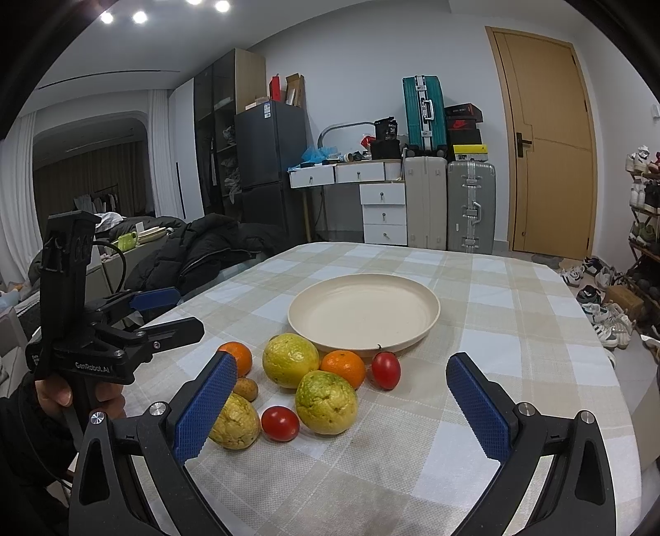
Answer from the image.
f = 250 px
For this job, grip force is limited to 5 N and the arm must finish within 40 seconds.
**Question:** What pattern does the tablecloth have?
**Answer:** A checked pattern.

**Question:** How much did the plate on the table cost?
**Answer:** Can't tell from the photo.

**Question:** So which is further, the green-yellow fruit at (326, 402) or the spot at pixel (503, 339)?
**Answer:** The spot at pixel (503, 339).

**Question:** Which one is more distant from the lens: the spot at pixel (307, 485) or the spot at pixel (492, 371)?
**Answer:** The spot at pixel (492, 371).

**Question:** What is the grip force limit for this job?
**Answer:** 5 N.

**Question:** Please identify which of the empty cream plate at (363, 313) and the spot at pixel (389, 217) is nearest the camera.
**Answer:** The empty cream plate at (363, 313).

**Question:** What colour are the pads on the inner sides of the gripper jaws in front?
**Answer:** The pads are dark blue.

